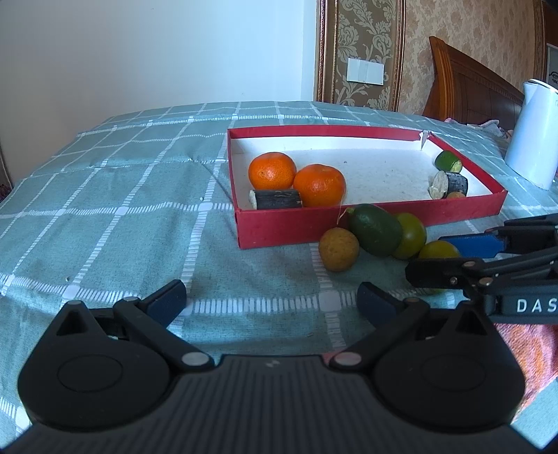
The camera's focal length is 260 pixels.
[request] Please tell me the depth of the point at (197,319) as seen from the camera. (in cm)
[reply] 14 centimetres
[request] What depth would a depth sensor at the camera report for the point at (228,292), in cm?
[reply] 15 centimetres
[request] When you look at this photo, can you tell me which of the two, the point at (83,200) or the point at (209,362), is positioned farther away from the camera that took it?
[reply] the point at (83,200)
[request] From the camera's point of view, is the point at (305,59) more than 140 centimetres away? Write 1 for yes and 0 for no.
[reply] 0
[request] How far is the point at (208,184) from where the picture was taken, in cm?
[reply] 26 centimetres
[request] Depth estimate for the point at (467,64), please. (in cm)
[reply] 89 centimetres
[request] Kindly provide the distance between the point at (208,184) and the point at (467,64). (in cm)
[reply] 149 centimetres
